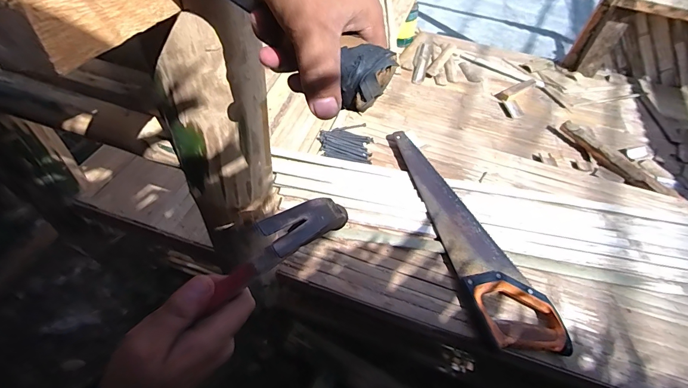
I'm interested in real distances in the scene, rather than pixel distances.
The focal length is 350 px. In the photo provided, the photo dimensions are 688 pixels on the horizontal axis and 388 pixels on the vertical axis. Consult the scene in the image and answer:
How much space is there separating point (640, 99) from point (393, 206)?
75.43 inches

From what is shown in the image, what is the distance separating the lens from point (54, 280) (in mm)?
1350

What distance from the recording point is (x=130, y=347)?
23.7cm

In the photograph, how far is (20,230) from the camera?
1.422 metres

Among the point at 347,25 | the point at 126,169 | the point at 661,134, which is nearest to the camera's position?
the point at 347,25

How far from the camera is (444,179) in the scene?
77.3 cm

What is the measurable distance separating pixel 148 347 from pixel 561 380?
1.467 m

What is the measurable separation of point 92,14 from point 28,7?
0.032m

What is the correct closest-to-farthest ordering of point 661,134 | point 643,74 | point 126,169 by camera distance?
point 126,169 → point 661,134 → point 643,74

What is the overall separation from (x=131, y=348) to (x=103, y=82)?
334 millimetres

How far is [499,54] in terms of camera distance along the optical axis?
2.111 m

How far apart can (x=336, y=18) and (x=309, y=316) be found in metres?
1.239

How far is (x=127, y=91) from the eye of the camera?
0.414m

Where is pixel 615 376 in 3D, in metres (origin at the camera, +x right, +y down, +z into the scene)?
(0.409, 0.275, 0.527)

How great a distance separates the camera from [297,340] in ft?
3.906

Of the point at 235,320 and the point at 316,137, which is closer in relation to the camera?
the point at 235,320

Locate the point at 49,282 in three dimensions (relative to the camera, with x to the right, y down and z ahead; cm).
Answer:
(-113.1, 33.7, 134.1)

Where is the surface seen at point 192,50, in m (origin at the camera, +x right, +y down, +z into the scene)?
(-0.119, -0.113, 0.276)

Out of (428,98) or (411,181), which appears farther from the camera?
(428,98)

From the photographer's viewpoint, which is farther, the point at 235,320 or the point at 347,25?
the point at 235,320

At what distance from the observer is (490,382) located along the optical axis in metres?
1.166

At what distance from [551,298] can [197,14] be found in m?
0.665

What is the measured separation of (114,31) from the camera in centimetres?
20.4
